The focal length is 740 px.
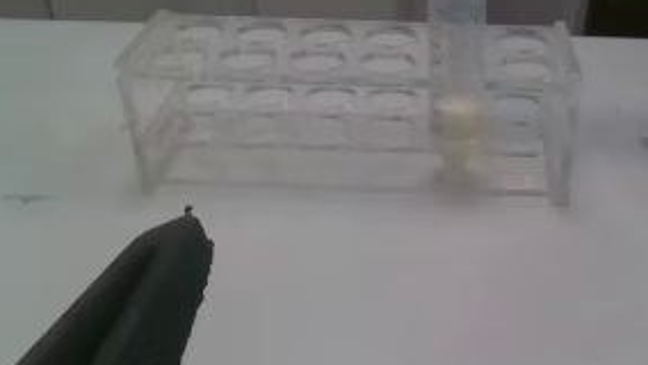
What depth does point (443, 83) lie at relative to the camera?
39.4 cm

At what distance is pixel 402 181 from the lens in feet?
1.376

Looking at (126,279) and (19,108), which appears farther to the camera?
(19,108)

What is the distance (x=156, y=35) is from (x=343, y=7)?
2.748 feet

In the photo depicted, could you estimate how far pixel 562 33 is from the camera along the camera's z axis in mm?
417

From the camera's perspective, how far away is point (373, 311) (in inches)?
13.28

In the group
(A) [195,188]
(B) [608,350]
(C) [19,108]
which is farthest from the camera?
(C) [19,108]

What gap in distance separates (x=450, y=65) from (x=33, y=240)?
0.232 meters

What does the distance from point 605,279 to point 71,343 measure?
0.302m

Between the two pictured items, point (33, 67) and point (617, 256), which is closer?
point (617, 256)

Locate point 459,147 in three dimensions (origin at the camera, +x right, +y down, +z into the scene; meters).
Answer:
(0.074, -0.019, 0.399)

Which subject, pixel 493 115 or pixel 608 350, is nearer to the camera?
pixel 608 350

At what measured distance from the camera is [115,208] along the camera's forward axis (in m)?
0.421

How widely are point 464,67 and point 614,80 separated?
19.4 centimetres

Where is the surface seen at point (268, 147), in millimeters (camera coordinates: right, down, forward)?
(-29, -19, 432)

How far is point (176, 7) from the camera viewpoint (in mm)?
1490

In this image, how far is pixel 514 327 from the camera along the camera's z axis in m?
0.322

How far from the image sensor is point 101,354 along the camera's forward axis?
0.308 feet

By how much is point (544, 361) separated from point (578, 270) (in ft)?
0.218

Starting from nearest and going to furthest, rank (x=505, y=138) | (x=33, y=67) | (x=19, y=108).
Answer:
(x=505, y=138)
(x=19, y=108)
(x=33, y=67)

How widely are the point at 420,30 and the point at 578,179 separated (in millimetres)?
124

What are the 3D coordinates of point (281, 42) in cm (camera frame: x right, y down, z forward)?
(-2.1, -7.7, 43.4)

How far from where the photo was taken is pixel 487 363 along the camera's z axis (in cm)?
30.4
